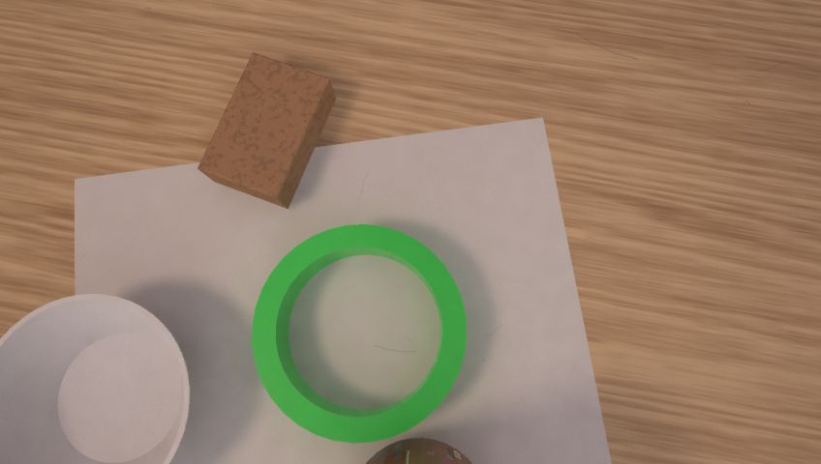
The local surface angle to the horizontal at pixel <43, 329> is 66°.
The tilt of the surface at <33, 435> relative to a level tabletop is 62°.
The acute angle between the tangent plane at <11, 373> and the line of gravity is 24°.
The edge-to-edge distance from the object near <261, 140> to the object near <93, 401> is 0.07 metres.
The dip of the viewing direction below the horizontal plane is 78°.
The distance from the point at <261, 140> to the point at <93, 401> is 0.15 metres.
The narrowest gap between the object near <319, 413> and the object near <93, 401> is 0.03 metres.
